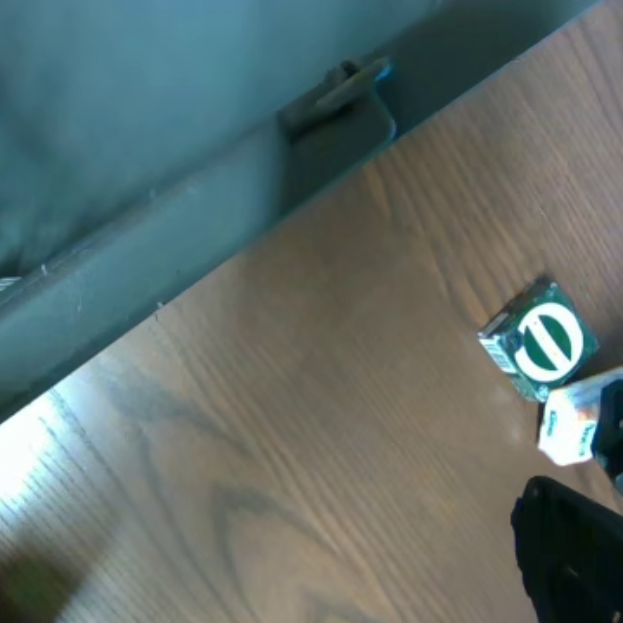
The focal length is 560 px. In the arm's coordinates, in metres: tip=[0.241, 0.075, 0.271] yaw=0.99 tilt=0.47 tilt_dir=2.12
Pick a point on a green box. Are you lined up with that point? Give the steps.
Green box: at (542, 341)
Spot straight below the gripper: (146, 349)
Gap right in the picture: about 0.277 m
Gap up in the picture: about 0.006 m
Picture right, in the arm's axes = (cos(yaw), sin(yaw)) = (cos(0.99), sin(0.99)) = (0.549, 0.836)
Picture up, in the arm's axes = (-sin(yaw), cos(yaw)) = (-0.836, 0.549)
Move = gap right * picture right + gap up * picture up = 0.277 * (0.549, 0.836) + 0.006 * (-0.836, 0.549) = (0.147, 0.235) m
Goal = tip + move = (0.241, 0.075) + (0.147, 0.235) = (0.388, 0.310) m
Length of the move = sqrt(0.147^2 + 0.235^2) = 0.277 m
Lined up (within 0.02 m)? 0.277 >= 0.02, so no
